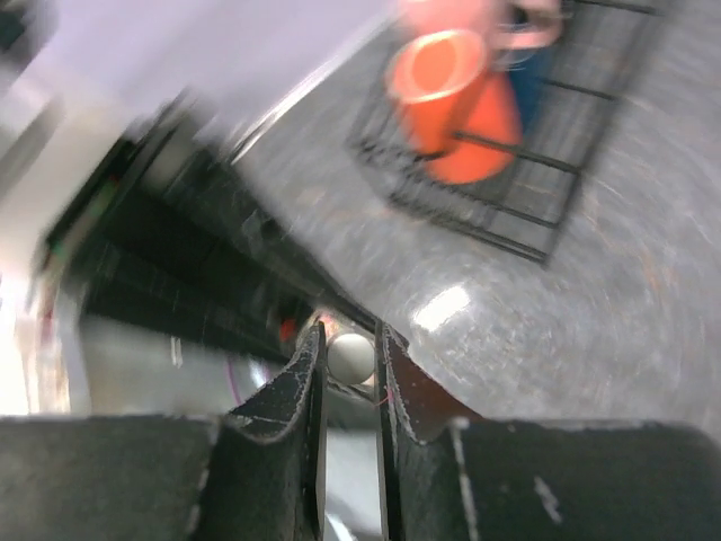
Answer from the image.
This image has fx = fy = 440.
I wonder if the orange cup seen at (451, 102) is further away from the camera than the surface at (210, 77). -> Nope
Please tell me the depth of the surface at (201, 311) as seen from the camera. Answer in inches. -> Approximately 6 in.
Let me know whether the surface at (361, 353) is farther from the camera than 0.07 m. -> Yep
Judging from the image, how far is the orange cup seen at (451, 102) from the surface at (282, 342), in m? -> roughly 0.21 m
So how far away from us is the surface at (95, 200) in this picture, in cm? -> That's 13 cm.
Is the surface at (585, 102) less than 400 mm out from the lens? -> Nope
